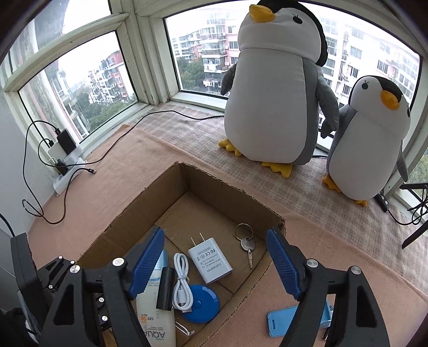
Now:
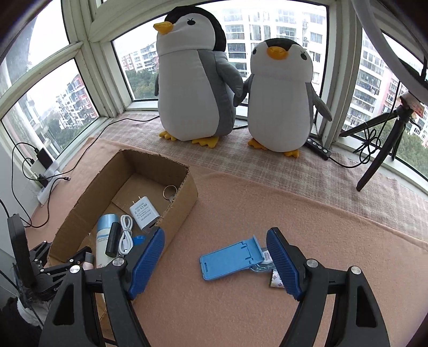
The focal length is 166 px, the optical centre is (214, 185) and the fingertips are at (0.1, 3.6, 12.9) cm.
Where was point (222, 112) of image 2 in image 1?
[309, 141]
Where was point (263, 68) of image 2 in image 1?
[369, 109]
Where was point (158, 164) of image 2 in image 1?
[232, 197]
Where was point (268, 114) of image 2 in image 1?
[359, 160]
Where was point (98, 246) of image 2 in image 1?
[145, 292]
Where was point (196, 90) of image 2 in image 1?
[289, 107]
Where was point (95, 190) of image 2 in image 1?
[137, 211]
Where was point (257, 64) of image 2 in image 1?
[363, 101]
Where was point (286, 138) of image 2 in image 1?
[364, 188]
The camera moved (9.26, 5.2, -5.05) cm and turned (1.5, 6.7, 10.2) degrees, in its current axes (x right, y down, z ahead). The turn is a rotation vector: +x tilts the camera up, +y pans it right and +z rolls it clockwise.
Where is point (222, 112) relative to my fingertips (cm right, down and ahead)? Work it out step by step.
Match in image 1: (309, 141)
Lens distortion: too large to triangulate
Estimated depth ≈ 29.4 cm
Right of the camera ≈ 1.5 cm
Down from the camera ≈ -13.9 cm
From the fingertips = (right, down, depth) − fingertips = (1.5, -13.9, 29.4) − (0.1, 3.6, 12.9) = (1.4, -17.5, 16.5) cm
If I closed now, would that point be between the fingertips? no
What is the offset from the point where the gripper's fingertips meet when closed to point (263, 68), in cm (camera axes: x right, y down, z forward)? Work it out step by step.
Match in image 1: (369, 109)
Lens distortion: too large to triangulate
Estimated depth ≈ 19.8 cm
Right of the camera ≈ 7.4 cm
Down from the camera ≈ -17.9 cm
From the fingertips = (right, down, depth) − fingertips = (7.4, -17.9, 19.8) − (0.1, 3.6, 12.9) = (7.3, -21.5, 6.9) cm
If I closed now, would that point be between the fingertips? no
